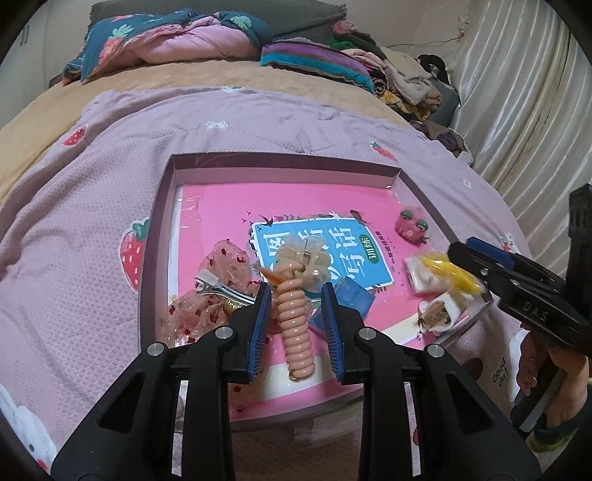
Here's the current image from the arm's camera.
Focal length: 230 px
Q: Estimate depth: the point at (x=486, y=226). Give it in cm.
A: Roughly 34.1 cm.
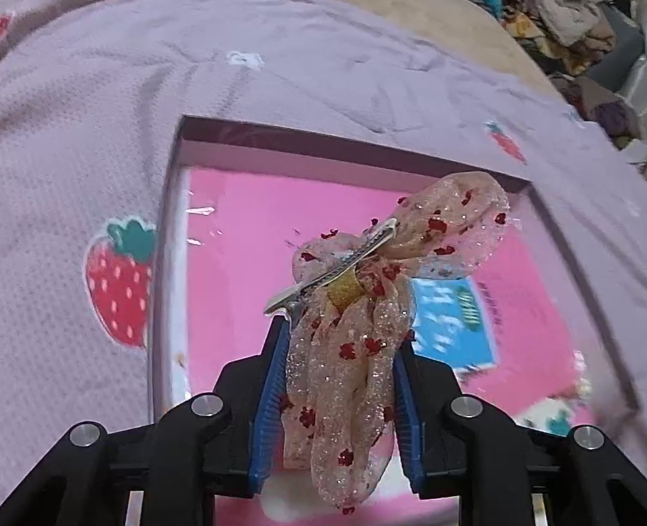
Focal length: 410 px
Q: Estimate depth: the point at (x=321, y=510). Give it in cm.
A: Roughly 16.0 cm.
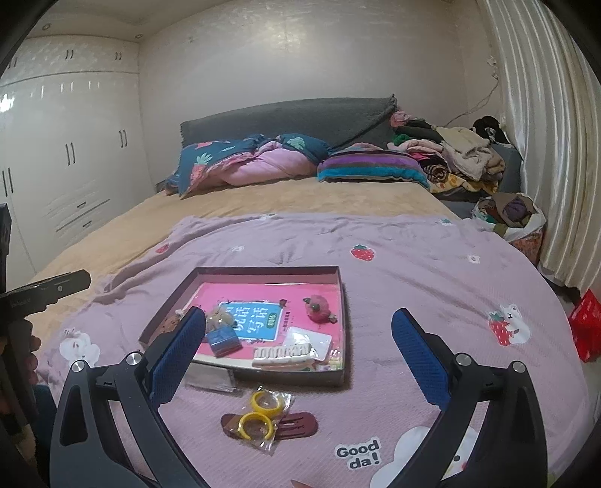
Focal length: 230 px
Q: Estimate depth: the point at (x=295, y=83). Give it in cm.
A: Roughly 185.4 cm.
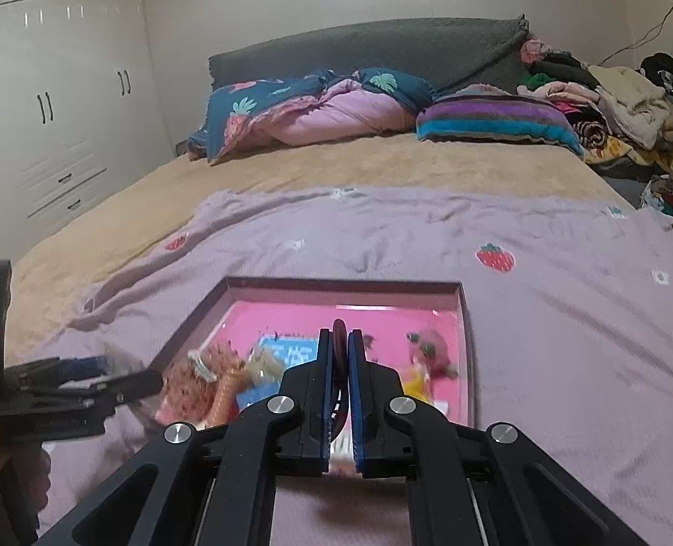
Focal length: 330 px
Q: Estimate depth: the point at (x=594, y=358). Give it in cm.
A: Roughly 25.4 cm.
